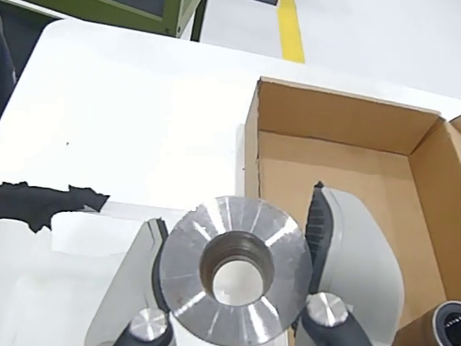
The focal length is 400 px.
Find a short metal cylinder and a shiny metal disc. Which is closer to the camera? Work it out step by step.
Short metal cylinder: pixel (446, 343), depth ≈ 28.1 cm
Shiny metal disc: pixel (222, 229), depth ≈ 11.4 cm
Comparison: 11.4 < 28.1
Answer: shiny metal disc
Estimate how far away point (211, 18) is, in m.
1.626
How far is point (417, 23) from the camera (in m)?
2.081
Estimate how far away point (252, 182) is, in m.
0.359
